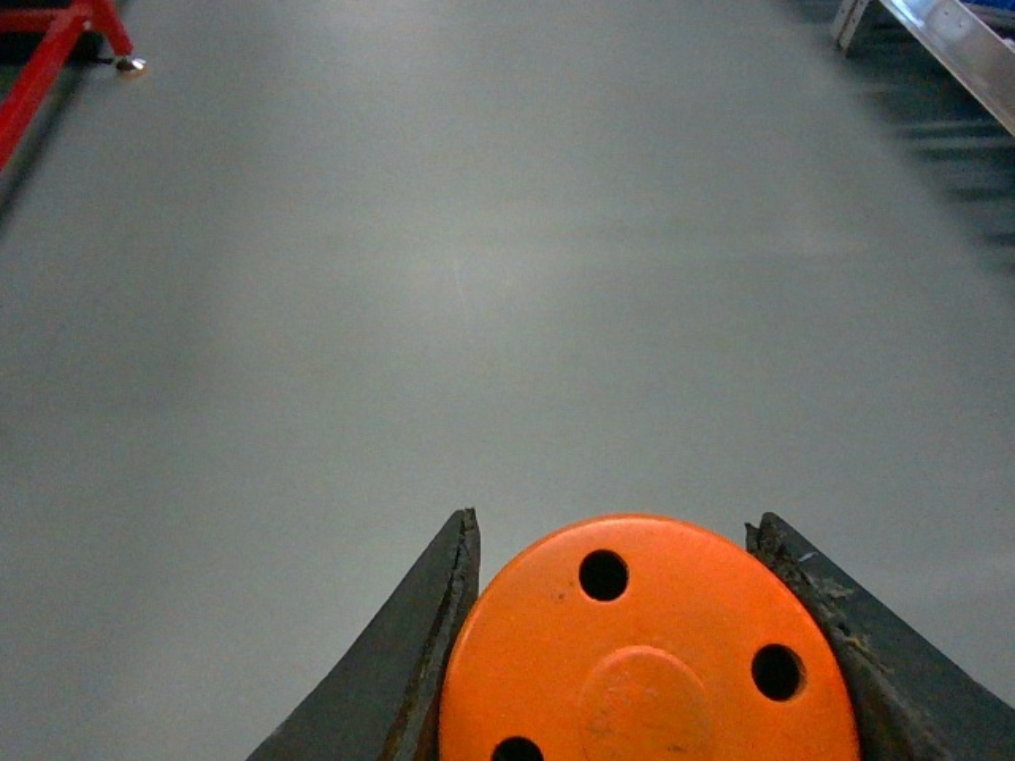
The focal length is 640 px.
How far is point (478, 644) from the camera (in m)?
0.073
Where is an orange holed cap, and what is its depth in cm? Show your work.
Position in the image: (631, 641)
Endpoints: (459, 638), (823, 638)
Span in the image = 823 - 459 = 364 px
Real span ≈ 4.4 cm
Depth = focal length · real span / span in the image = 640 · 4.4 / 364 = 7.7 cm
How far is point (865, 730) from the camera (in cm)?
6.9
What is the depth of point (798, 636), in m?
0.079
